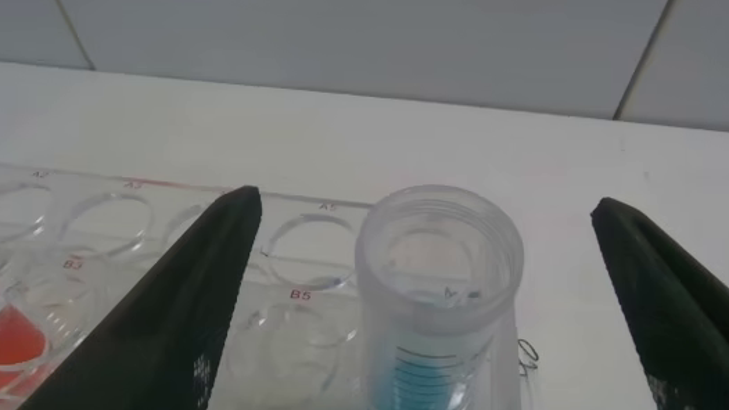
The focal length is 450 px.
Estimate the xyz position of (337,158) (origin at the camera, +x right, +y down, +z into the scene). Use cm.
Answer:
(-1.7, -2.9, 28.9)

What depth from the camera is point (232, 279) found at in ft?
0.34

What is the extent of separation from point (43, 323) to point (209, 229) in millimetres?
88

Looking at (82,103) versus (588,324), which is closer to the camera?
(588,324)

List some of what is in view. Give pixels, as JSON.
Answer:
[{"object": "blue tube", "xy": [441, 319]}]

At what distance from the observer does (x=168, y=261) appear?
9.1cm

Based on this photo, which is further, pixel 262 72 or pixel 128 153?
pixel 262 72

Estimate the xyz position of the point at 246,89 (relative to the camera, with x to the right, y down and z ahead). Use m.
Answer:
(-0.088, -0.086, 0.345)

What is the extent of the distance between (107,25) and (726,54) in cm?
41.3

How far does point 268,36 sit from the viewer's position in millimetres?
318

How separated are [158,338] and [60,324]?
99 millimetres

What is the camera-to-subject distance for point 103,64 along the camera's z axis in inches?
14.13

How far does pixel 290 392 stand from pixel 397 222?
9.8 centimetres

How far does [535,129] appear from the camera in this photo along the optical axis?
0.31 m

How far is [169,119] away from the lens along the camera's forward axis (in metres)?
0.32

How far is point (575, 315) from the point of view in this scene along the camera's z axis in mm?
205

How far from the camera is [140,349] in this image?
0.237ft

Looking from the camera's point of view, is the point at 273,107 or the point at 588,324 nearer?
the point at 588,324
